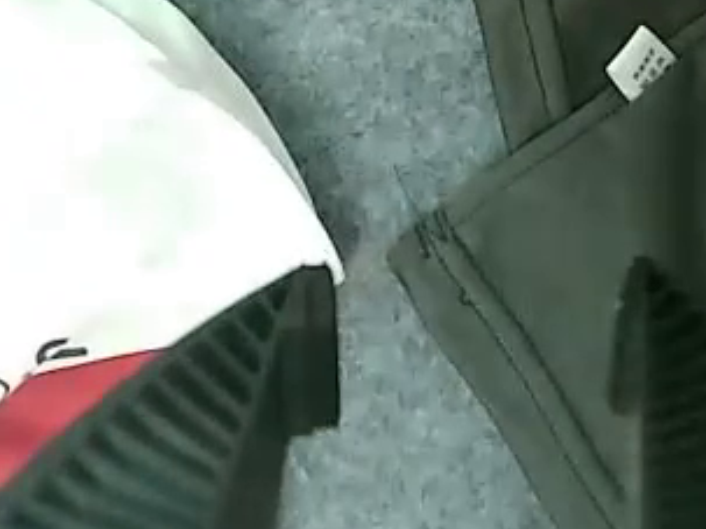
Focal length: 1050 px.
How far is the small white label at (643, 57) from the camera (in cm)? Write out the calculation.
True size ≈ 1.5 cm
Edge pixels: (616, 86), (660, 41)
Apparent size = √((660 − 616)² + (86 − 41)²) = 63 px
Depth = focal length × true size ÷ apparent size = 1050 × 1.5 ÷ 63 = 25.0 cm
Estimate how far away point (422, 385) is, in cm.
26.4
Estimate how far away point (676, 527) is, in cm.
8.6
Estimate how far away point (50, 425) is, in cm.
24.8
